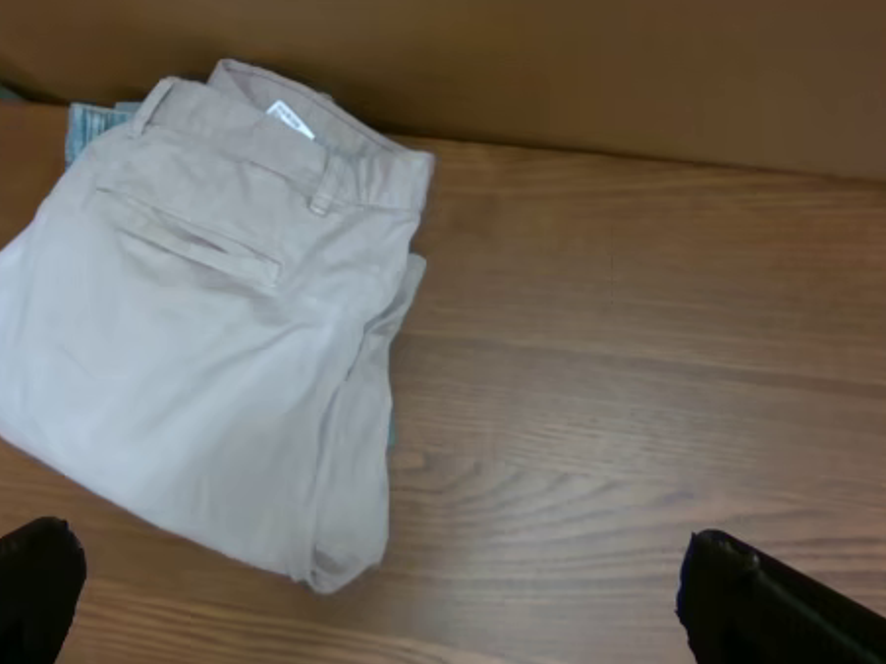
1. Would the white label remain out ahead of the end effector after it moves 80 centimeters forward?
no
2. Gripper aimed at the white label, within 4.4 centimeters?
no
